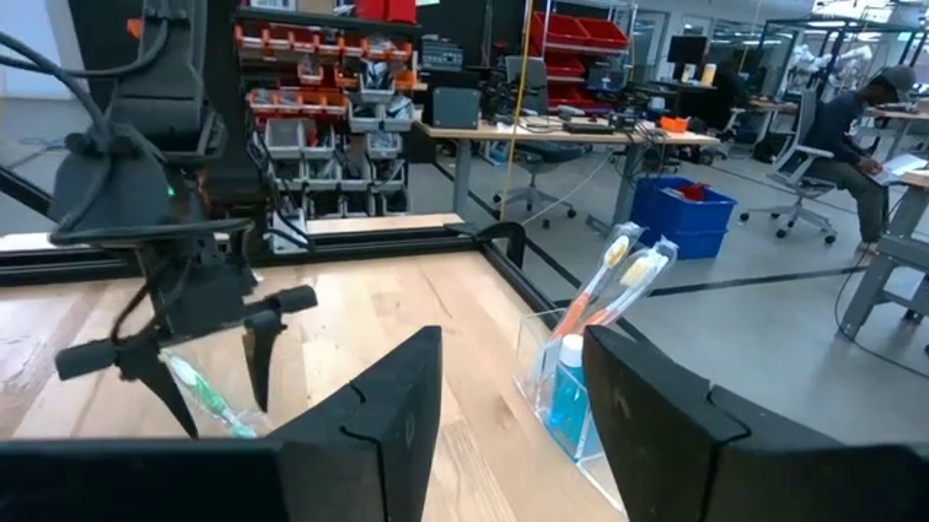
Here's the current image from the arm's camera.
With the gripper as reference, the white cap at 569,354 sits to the right.
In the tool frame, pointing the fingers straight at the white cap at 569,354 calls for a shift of 8.0 cm to the right and 16.5 cm down.
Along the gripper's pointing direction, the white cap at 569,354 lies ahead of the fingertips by 26.4 cm.
